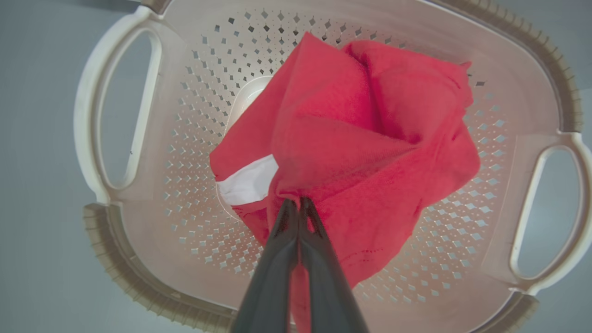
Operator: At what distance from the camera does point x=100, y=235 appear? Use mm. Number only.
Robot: 112
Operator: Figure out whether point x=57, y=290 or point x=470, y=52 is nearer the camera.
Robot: point x=470, y=52
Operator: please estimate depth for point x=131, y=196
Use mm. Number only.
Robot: 141
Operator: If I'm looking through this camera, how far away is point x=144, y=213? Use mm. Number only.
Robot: 146
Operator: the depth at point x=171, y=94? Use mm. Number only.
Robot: 156
